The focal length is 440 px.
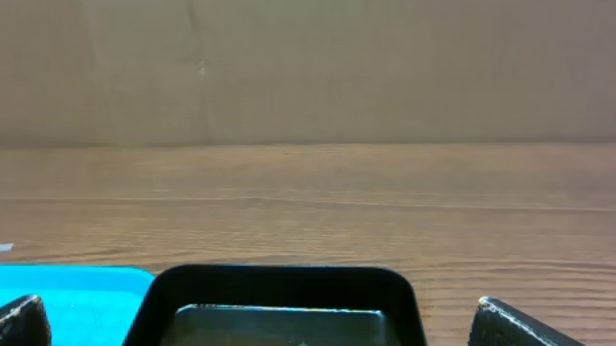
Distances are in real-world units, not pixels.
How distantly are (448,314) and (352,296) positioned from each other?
0.07m

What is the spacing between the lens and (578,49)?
55.4 centimetres

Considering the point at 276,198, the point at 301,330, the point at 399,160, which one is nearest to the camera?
the point at 301,330

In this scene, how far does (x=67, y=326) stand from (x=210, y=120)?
0.35 m

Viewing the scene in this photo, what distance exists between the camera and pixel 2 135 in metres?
0.65

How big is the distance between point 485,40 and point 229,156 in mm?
351

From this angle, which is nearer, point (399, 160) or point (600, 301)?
point (600, 301)

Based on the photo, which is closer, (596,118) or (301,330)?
(301,330)

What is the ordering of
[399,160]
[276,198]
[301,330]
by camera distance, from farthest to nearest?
[399,160]
[276,198]
[301,330]

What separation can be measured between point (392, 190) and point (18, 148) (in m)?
0.58

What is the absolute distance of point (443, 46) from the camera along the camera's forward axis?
1.815 feet

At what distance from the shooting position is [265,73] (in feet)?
1.90

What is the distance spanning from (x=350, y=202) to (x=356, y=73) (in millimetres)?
183

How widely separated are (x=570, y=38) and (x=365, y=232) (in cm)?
35.0

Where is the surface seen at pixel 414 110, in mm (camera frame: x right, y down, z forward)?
(138, -83, 597)

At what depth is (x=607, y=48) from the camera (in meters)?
0.55

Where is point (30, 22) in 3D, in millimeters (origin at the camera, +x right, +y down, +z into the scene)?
(-378, -206, 552)

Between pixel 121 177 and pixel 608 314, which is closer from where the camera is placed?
pixel 608 314

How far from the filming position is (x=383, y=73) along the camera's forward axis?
0.57m

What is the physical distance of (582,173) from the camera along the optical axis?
0.54 metres

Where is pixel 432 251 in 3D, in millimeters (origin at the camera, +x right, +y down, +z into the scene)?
(110, 70, 411)

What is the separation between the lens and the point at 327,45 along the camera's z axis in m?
0.56

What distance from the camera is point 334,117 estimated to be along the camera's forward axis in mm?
606
